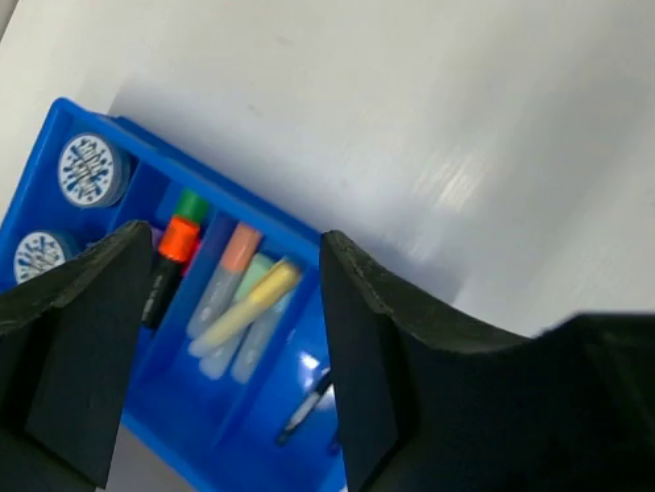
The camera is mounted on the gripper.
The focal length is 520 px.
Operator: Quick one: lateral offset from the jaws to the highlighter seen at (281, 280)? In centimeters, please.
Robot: 3 centimeters to the right
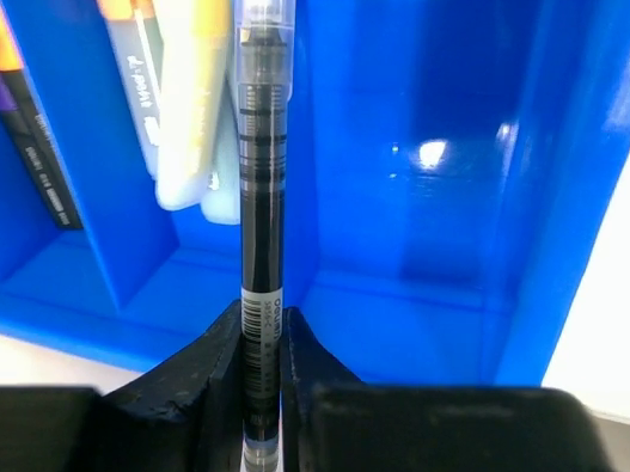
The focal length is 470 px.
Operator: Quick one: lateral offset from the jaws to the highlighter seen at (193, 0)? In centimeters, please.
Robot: 2 centimeters to the left
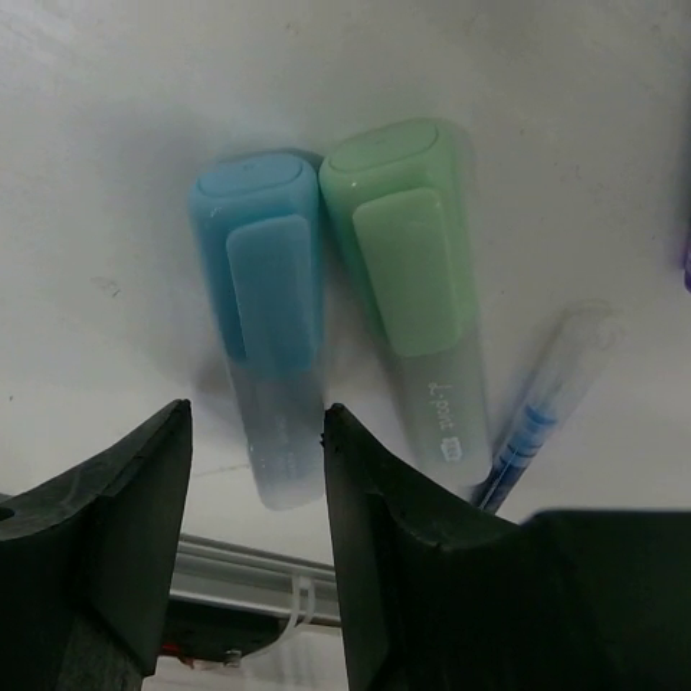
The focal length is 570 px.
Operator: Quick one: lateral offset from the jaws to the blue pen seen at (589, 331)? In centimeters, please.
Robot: 8 centimeters to the right
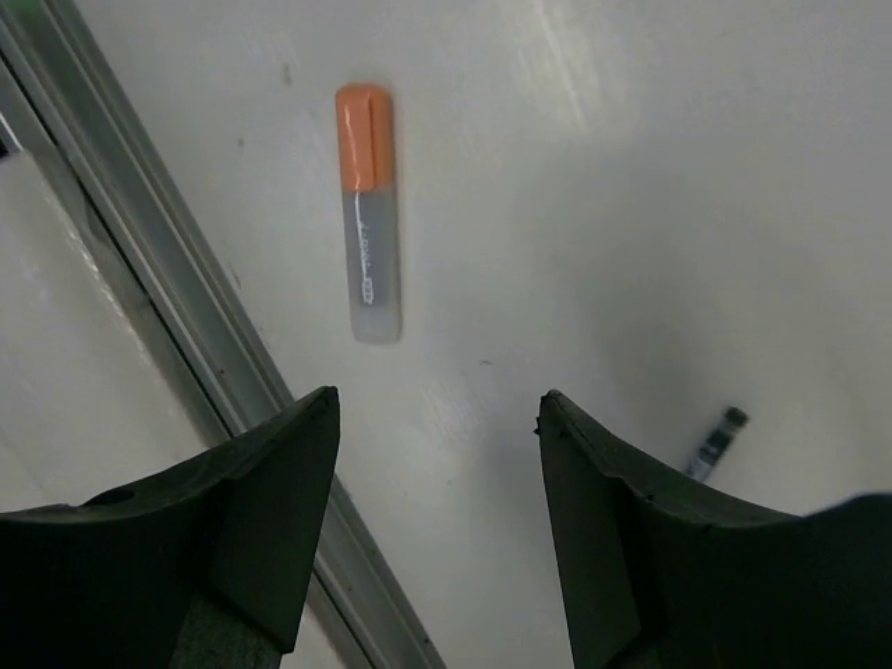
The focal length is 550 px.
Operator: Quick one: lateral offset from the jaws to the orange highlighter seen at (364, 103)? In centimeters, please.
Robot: 4 centimeters to the left
